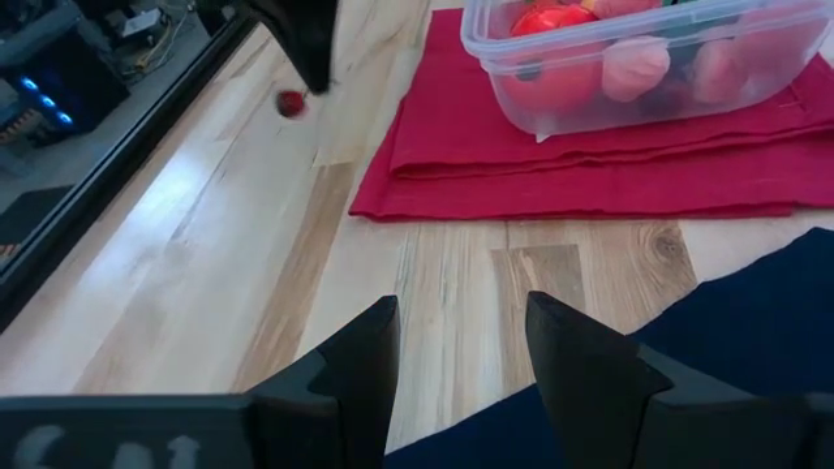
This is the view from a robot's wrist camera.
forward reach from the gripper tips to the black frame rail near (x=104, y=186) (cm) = 24.7
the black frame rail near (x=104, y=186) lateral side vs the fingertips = left
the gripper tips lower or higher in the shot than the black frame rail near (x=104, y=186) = lower
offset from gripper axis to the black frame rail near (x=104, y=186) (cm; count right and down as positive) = (-27.7, 2.3)
